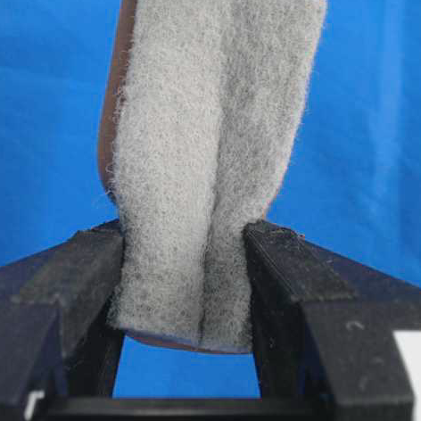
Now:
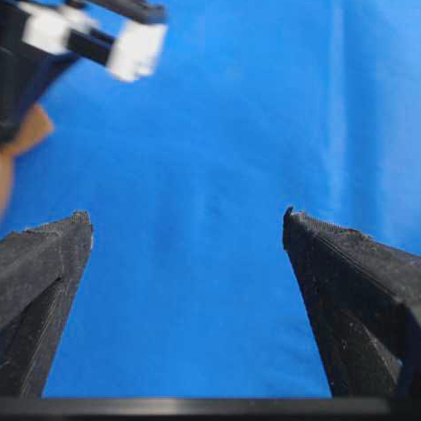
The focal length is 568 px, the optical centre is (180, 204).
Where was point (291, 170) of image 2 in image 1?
[330, 145]
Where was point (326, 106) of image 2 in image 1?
[381, 57]
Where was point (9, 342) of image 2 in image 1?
on the gripper
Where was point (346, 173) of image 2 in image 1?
[398, 149]
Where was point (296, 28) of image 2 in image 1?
out of view
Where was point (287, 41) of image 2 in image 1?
out of view
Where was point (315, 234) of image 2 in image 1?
on the gripper
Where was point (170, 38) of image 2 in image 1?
out of view
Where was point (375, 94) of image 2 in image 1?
out of view
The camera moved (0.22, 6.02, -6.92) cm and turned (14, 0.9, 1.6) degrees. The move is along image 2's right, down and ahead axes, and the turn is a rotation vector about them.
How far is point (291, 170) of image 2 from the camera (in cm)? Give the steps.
In image 1: (330, 145)
Lens distortion: small
Corrected for the turn = (330, 145) rotated by (-14, -0.9, -1.6) degrees = (321, 280)
Disparity in y = 280 - 170 = 110 px
Pixels from centre = 280 - 204 = 76 px
Depth = (focal length × move down - pixels from centre × move ahead) / disparity = (568 × 6.02 - 76 × (-6.92)) / 110 = (3419.36 - (-525.92)) / 110 = 3945.28 / 110 = 35.9 cm
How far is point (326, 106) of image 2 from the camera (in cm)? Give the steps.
In image 1: (381, 57)
Lens distortion: small
Corrected for the turn = (381, 57) rotated by (-14, -0.9, -1.6) degrees = (362, 194)
Disparity in y = 194 - 106 = 88 px
Pixels from centre = 194 - 204 = -10 px
Depth = (focal length × move down - pixels from centre × move ahead) / disparity = (568 × 6.02 - (-10) × (-6.92)) / 88 = (3419.36 - 69.2) / 88 = 3350.16 / 88 = 38.1 cm
